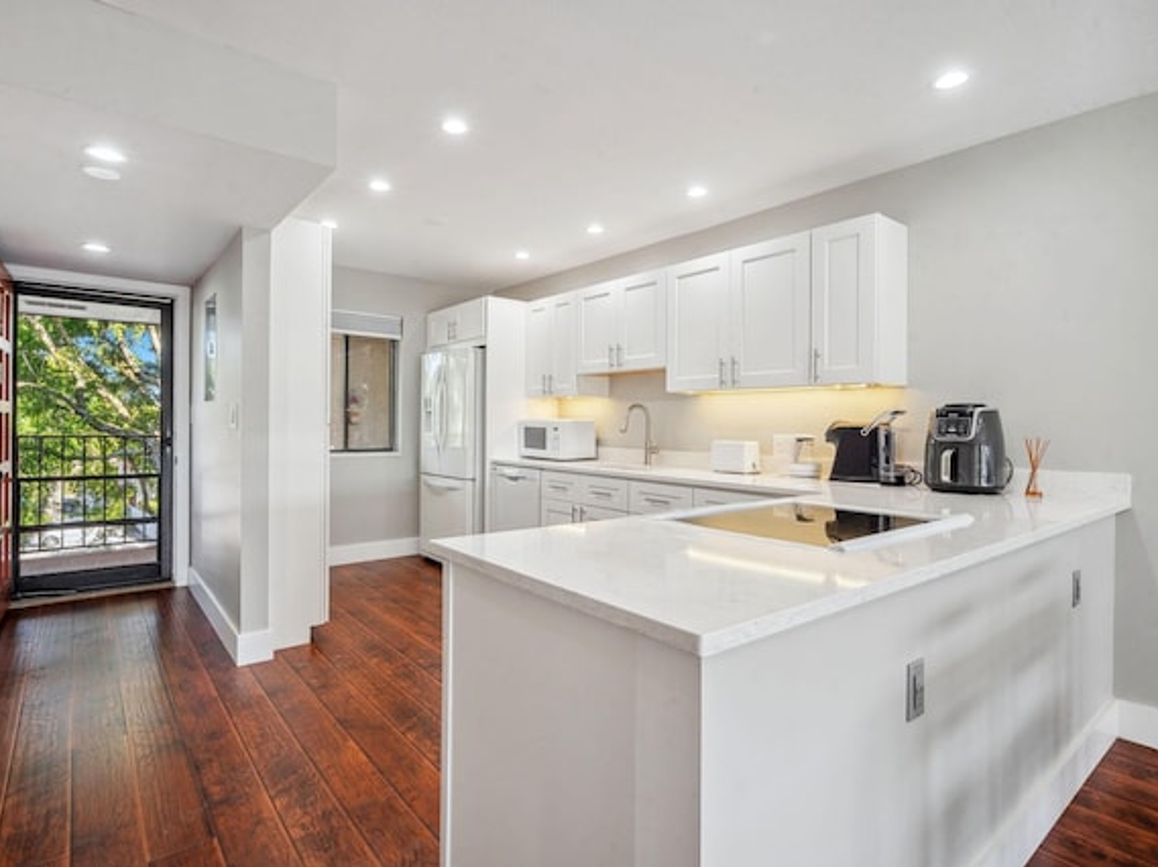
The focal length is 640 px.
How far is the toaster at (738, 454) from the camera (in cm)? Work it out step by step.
Edge pixels: (709, 455), (761, 457)
Physical span ≈ 28.9 cm
Span in the image = √((761 - 709)² + (457 - 455)²) = 52 px
Distance = focal length × physical span / span in the image = 640 × 28.9 / 52 = 355.7 cm
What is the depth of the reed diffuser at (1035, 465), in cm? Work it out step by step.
Edge pixels: (1036, 436), (1036, 498)
Physical span ≈ 25.2 cm
Span in the image = 498 - 436 = 62 px
Distance = focal length × physical span / span in the image = 640 × 25.2 / 62 = 260.1 cm
